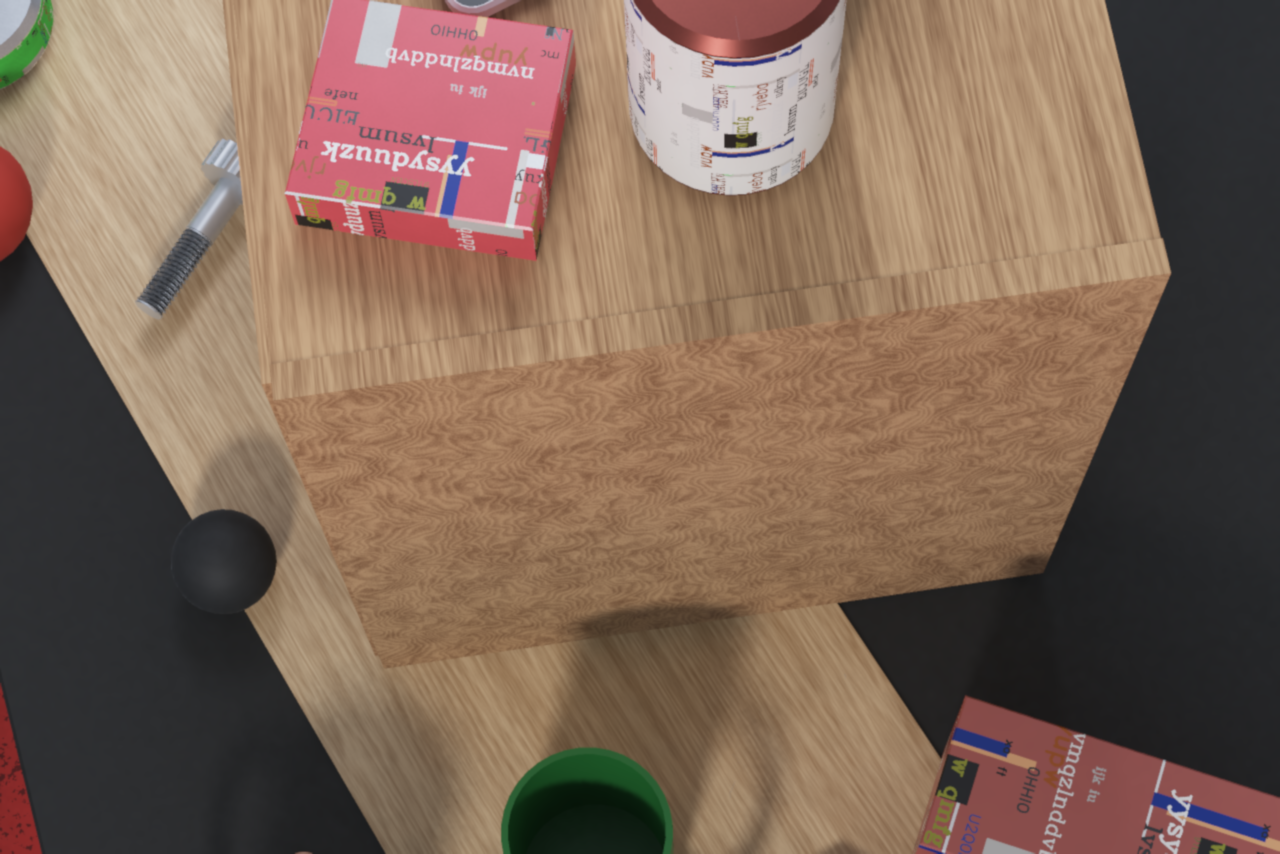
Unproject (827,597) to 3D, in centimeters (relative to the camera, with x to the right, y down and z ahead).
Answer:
(8.9, 8.1, 123.9)

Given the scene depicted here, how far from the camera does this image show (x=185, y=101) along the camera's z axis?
1.350 metres

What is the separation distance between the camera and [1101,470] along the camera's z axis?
1.273 metres

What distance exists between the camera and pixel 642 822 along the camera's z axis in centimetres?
121.1

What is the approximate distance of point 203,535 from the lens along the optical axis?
1.217m

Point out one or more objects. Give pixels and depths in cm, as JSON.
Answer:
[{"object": "box", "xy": [432, 128], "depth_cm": 91.7}]

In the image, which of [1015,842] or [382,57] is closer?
[382,57]

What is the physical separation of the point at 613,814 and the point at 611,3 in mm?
417

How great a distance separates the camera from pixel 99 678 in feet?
4.086

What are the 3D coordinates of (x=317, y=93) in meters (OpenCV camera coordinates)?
(-0.114, -0.117, 0.922)

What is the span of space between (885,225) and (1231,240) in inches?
17.25

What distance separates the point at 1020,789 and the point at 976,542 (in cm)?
12.7

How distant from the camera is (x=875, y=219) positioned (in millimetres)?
931

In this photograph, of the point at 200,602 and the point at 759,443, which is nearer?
the point at 759,443

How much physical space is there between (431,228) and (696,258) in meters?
0.094

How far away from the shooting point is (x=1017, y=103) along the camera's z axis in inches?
37.26

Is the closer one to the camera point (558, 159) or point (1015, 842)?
point (558, 159)

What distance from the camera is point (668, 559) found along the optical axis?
114.8 centimetres
